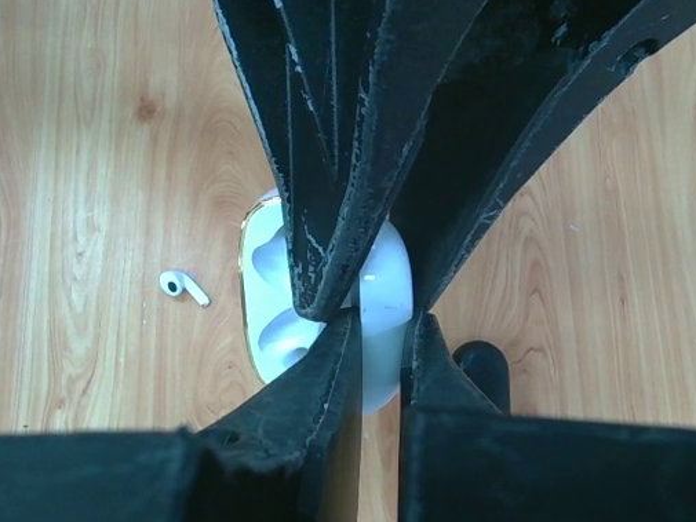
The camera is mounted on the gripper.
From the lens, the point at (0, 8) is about 393 mm away.
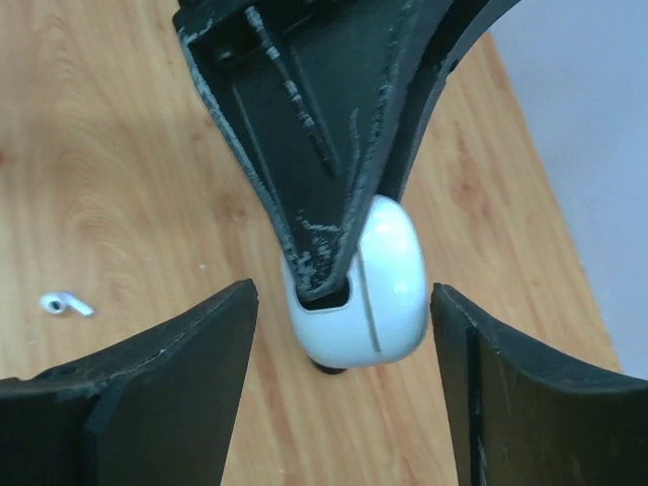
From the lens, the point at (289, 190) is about 127 mm away.
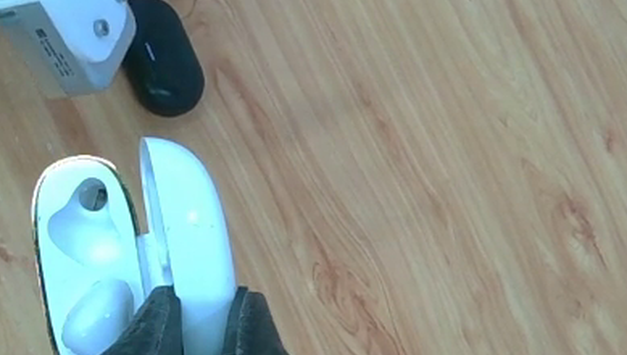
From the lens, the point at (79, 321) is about 140 mm away.
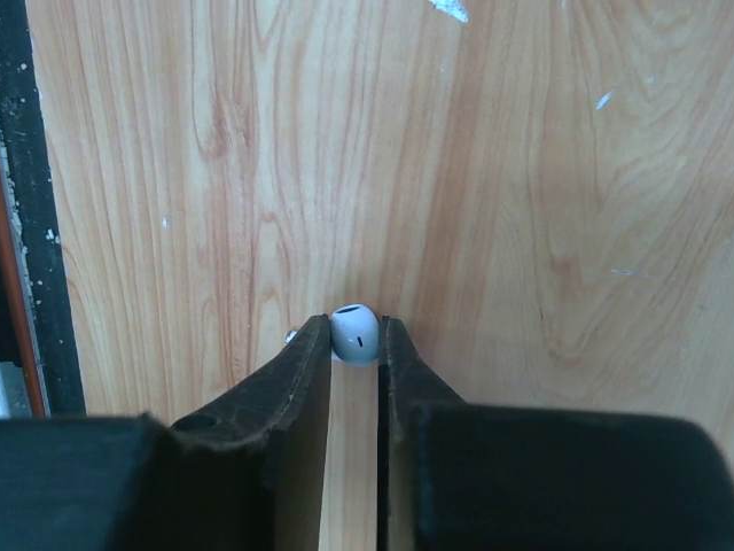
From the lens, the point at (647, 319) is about 137 mm away.
